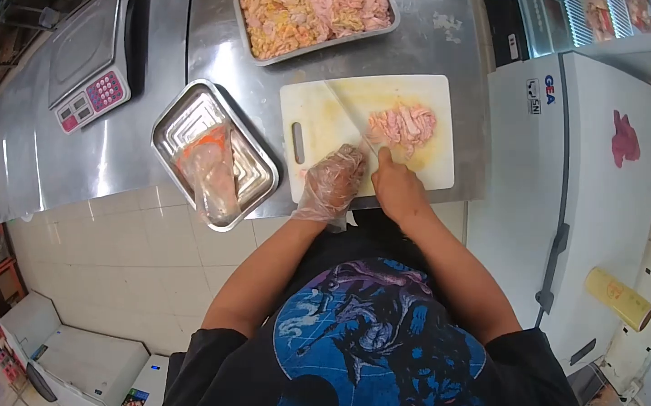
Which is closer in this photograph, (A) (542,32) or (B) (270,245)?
(B) (270,245)

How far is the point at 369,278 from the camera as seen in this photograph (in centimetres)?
37.0

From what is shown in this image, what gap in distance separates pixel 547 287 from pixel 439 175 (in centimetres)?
63.3

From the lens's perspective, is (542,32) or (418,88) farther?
(542,32)

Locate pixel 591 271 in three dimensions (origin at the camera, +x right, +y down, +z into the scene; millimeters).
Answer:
(927, 237, 616)

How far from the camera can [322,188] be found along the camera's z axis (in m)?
0.494

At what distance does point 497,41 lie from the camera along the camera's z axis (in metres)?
1.105

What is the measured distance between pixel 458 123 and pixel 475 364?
1.598 feet

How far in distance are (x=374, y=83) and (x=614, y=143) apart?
2.716 feet

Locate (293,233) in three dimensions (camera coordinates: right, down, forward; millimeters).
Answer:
(-53, 50, 456)

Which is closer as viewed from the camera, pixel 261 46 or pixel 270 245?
pixel 270 245

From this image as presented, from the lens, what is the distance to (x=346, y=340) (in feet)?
0.800

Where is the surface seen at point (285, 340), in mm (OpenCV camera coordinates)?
(-45, 142, 262)

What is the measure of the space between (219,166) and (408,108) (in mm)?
409

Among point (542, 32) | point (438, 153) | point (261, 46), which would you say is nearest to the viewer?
point (261, 46)

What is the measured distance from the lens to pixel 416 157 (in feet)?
1.814

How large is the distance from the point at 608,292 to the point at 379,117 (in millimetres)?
930

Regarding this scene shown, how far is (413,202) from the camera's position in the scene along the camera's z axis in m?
0.466

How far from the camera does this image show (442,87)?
0.515 metres

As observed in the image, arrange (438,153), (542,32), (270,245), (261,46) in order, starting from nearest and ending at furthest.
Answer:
(270,245), (261,46), (438,153), (542,32)

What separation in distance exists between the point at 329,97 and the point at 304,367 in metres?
0.477

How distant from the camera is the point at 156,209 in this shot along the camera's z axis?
1.518 m

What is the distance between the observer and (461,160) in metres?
0.543
